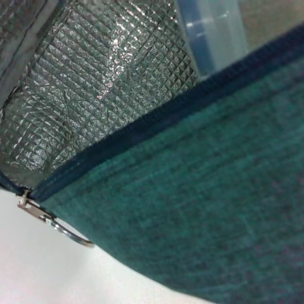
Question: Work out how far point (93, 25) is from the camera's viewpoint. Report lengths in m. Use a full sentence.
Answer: The estimated depth of point (93, 25) from the camera is 0.238 metres.

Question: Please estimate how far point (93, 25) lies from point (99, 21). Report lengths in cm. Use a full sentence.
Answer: The straight-line distance between point (93, 25) and point (99, 21) is 0.4 centimetres.

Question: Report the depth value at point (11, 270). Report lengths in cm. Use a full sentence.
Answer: Point (11, 270) is at a depth of 26.7 centimetres.

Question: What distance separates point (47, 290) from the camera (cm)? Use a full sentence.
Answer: Point (47, 290) lies at roughly 25.3 centimetres from the camera.

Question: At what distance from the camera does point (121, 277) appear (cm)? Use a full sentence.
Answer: From the lens, point (121, 277) is about 23.5 centimetres away.

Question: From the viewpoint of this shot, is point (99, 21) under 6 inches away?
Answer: no

